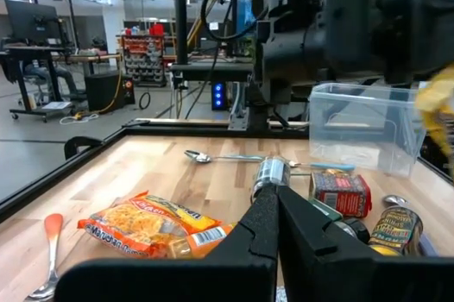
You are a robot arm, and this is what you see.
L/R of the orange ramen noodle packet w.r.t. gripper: left
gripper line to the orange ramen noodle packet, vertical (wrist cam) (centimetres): 14 down
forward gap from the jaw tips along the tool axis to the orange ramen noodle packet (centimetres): 18
